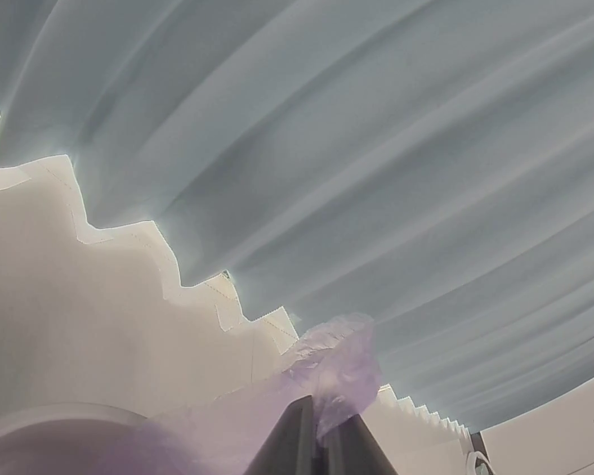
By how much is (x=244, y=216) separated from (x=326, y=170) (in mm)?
151

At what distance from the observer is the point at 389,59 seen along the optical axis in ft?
1.167

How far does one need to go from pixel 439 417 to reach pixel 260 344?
4.160 feet

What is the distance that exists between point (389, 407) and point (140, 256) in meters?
1.012

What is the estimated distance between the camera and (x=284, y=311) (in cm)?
74.6

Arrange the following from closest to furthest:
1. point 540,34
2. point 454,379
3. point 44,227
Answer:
point 540,34 < point 44,227 < point 454,379

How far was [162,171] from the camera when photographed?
42.0 centimetres

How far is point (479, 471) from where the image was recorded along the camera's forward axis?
129.2 centimetres

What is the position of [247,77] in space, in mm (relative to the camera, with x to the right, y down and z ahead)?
(-62, -198, 335)

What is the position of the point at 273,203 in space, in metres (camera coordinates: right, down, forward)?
(-0.035, -0.051, 0.439)

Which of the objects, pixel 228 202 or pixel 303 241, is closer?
pixel 228 202

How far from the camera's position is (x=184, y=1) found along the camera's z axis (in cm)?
31.8

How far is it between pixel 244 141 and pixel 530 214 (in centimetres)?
57.7

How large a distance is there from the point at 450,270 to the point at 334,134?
15.43 inches

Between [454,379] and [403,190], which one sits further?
[454,379]

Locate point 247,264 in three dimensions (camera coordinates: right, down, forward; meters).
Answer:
(-0.106, 0.057, 0.618)

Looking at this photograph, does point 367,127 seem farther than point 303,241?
No

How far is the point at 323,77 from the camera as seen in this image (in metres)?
0.395

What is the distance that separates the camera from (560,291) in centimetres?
66.5

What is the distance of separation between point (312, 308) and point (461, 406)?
114.2cm

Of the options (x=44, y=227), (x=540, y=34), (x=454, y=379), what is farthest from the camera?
(x=454, y=379)

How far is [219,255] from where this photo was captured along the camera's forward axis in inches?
19.31

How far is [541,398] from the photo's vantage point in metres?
1.334
